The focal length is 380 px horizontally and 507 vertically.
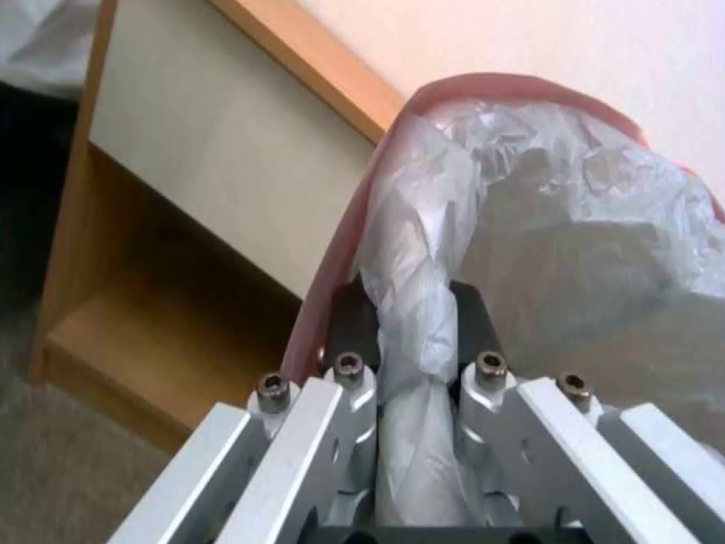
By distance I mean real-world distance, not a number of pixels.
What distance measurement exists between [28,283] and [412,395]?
67.6 centimetres

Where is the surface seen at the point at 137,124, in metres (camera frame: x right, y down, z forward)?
(-0.211, -0.103, 0.354)

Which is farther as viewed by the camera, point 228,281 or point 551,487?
point 228,281

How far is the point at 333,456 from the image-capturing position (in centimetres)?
8.4

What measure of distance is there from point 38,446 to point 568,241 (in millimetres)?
596

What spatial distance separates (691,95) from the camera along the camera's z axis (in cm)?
61.9

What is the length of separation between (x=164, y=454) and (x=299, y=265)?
322 mm

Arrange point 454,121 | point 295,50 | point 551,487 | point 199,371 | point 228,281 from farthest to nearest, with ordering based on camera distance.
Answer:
point 228,281
point 199,371
point 295,50
point 454,121
point 551,487

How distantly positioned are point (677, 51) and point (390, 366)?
2.486ft

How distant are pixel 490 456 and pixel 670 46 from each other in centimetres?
74.7

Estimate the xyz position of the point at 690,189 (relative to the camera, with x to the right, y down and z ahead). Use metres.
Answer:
(0.122, -0.023, 0.139)

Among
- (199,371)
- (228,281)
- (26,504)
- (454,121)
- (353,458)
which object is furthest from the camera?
(228,281)

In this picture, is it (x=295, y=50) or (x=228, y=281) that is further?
(x=228, y=281)

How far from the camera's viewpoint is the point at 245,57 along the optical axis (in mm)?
323

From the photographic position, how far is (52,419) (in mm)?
485

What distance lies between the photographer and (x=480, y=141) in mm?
134

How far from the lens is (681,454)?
71 mm

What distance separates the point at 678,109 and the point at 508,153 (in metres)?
0.705

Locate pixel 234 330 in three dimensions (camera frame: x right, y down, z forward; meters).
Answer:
(-0.219, 0.074, 0.649)

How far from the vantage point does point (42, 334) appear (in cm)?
47.2

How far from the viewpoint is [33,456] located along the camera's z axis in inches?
17.91

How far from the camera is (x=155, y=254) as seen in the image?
643 mm

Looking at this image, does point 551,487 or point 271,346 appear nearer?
point 551,487
